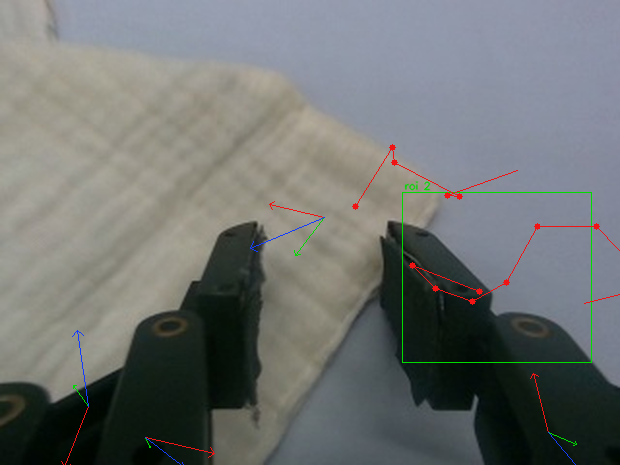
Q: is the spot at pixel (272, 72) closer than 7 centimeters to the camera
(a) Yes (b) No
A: (b) No
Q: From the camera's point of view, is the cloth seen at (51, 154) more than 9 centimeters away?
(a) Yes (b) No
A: (a) Yes
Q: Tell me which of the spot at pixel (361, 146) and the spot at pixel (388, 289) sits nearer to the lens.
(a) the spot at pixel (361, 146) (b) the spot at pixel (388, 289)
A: (b) the spot at pixel (388, 289)
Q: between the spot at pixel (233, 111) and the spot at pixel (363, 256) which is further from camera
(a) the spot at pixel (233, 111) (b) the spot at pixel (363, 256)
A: (a) the spot at pixel (233, 111)
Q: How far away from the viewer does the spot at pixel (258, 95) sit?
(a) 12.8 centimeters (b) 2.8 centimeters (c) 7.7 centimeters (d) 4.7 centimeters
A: (a) 12.8 centimeters
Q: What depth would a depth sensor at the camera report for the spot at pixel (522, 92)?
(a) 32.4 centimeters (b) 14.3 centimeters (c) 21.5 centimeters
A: (b) 14.3 centimeters
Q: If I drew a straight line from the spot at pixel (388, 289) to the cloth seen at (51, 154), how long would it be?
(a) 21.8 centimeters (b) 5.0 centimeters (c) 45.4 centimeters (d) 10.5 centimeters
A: (d) 10.5 centimeters
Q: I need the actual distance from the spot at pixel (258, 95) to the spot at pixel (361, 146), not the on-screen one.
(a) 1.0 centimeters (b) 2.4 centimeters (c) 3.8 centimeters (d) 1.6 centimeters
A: (c) 3.8 centimeters
